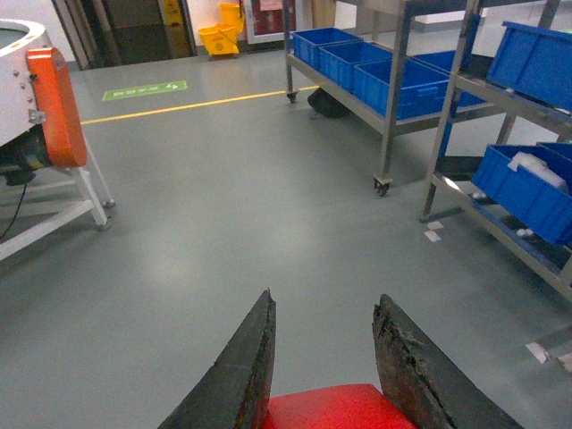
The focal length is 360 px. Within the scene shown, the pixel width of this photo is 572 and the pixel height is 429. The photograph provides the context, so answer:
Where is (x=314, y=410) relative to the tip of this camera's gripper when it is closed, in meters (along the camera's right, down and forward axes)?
(-0.003, 0.022, -0.016)

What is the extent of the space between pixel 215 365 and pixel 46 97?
1614mm

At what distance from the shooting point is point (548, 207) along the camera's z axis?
118.3 centimetres

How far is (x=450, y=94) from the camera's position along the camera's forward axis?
1.323m

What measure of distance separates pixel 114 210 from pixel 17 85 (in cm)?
79.1

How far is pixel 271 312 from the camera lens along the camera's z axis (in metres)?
0.092

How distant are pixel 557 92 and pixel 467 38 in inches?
13.62

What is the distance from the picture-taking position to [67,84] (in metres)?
1.403

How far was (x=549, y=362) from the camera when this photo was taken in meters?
1.140

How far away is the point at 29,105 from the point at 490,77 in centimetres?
163.7

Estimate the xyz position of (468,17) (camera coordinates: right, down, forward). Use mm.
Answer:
(578, -672, 1155)

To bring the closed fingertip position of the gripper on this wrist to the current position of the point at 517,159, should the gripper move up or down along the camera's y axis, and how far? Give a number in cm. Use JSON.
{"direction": "up", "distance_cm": 25.4}

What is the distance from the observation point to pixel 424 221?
1709mm

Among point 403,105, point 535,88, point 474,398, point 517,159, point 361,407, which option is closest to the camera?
point 474,398

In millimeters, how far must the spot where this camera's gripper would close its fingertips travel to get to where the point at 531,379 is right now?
1322

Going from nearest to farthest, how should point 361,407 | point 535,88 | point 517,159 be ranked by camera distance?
point 361,407 < point 535,88 < point 517,159

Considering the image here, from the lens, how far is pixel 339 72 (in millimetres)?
2083

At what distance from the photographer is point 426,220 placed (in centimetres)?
171.3

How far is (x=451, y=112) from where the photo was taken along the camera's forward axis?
1.369 meters

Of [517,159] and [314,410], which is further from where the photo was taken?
[517,159]

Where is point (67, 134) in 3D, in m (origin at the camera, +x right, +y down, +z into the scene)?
(-0.853, -0.341, 1.362)

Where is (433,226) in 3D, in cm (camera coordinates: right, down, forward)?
(66.6, 1.5, 167.7)

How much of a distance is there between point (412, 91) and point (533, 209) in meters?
0.727

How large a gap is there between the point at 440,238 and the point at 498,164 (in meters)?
0.408

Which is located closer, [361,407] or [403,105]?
[361,407]

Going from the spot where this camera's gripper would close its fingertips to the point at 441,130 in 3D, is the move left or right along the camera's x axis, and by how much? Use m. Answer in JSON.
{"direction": "right", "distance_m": 0.590}

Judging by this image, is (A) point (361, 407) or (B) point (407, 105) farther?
(B) point (407, 105)
